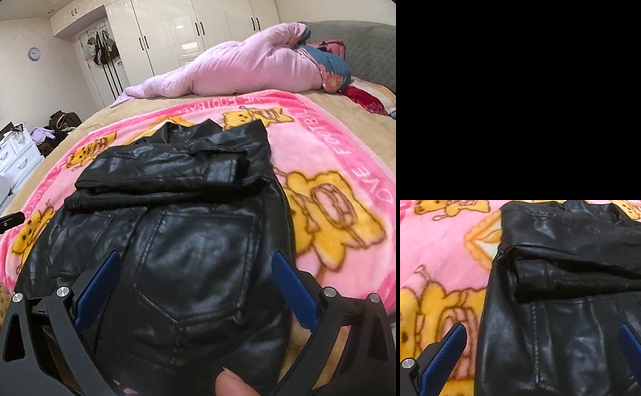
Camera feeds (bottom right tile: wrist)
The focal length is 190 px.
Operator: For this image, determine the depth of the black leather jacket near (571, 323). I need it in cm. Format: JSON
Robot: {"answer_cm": 22.3}
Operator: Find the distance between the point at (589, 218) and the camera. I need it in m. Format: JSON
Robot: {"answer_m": 0.347}
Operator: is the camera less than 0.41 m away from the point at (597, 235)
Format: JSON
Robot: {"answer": true}
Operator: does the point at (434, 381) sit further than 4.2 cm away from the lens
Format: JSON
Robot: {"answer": true}
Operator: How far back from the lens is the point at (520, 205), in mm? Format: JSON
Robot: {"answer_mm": 349}
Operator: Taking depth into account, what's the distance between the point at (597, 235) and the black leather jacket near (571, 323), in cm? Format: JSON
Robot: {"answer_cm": 19.3}
